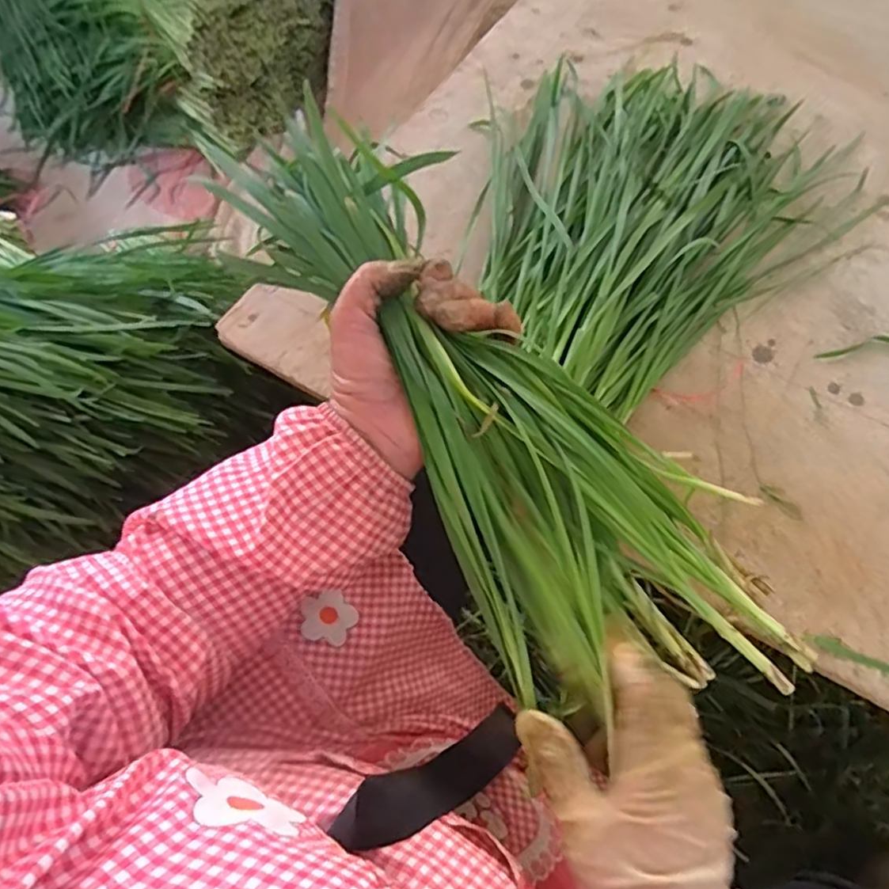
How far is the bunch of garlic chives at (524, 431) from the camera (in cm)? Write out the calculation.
Endpoints: (310, 99), (694, 690)
Actual size ≈ 39.5 cm
Size in the image = √((694 - 310)² + (690 - 99)²) = 705 px
Focal length ≈ 620 px
Distance from the camera = focal length × actual size / size in the image = 620 × 39.5 / 705 = 34.7 cm
